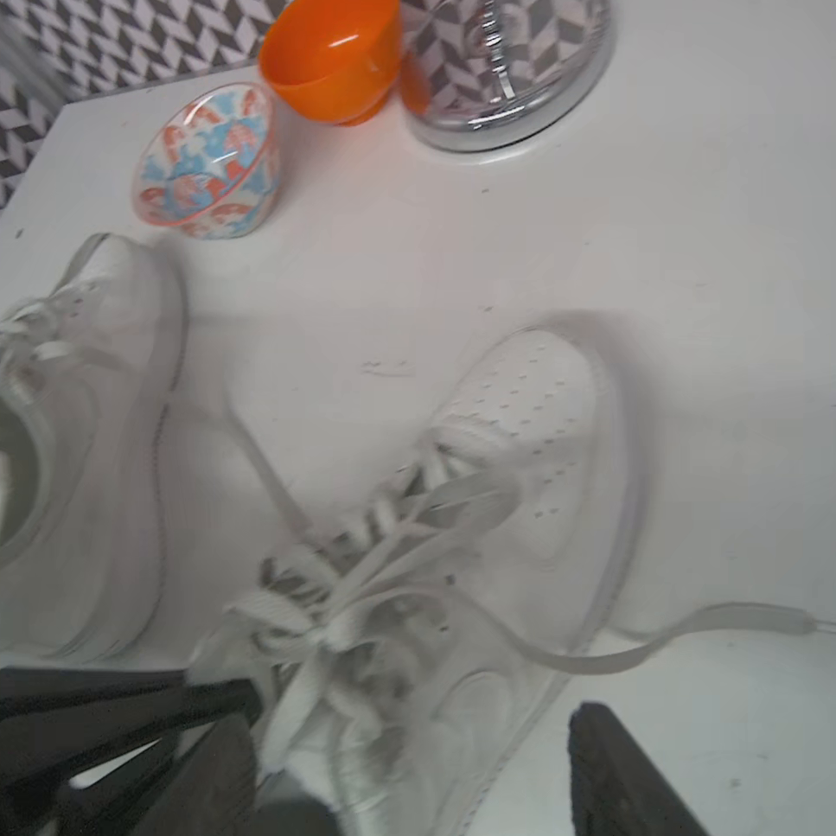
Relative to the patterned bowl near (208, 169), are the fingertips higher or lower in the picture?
lower
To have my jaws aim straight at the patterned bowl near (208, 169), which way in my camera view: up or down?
up
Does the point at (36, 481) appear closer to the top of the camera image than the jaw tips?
yes
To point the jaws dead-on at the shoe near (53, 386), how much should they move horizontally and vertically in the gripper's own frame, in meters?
left: 0.166m, down: 0.042m
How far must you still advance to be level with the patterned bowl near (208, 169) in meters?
0.420m
